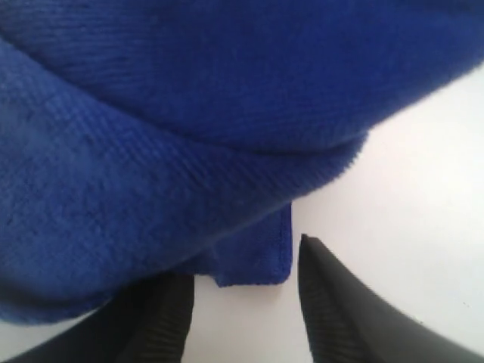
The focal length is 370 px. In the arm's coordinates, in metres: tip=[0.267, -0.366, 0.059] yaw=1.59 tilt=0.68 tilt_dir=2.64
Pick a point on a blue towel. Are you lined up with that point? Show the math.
Blue towel: at (167, 125)
Spot straight below the gripper: (208, 260)
Error right in the image ≈ -0.036 m
Error up in the image ≈ 0.028 m
Image right, in the arm's axes = (cos(yaw), sin(yaw)) = (cos(1.59), sin(1.59)) = (-0.019, 1.000)
Image up, in the arm's axes = (-sin(yaw), cos(yaw)) = (-1.000, -0.019)
Move = error right · image right + error up · image up = -0.036 · (-0.019, 1.000) + 0.028 · (-1.000, -0.019) = (-0.027, -0.037) m
New position = tip + move = (0.267, -0.366) + (-0.027, -0.037) = (0.240, -0.403) m
Length of the move = √((-0.027)² + (-0.037)²) = 0.046 m
Lined up (within 0.02 m)? 0.046 ≥ 0.02, so no
